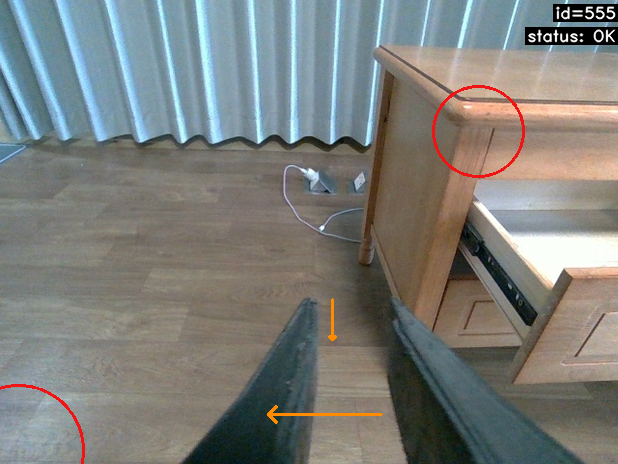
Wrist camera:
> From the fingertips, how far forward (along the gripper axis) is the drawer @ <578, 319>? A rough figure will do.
about 17 cm
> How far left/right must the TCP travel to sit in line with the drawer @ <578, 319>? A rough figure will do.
23 cm right
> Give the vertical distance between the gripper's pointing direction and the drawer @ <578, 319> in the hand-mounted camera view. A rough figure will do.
16 cm down
